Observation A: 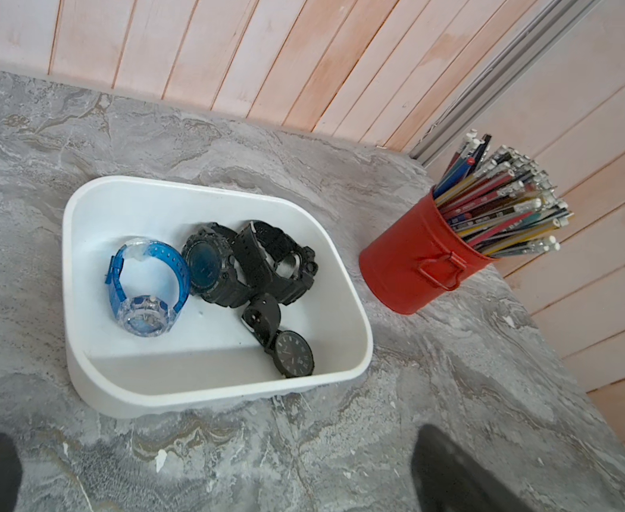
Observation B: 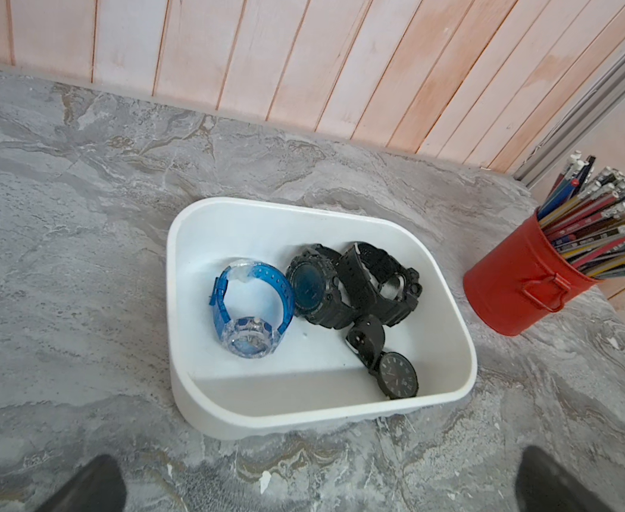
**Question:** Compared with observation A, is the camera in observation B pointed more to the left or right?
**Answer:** left

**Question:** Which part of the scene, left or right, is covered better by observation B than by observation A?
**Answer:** left

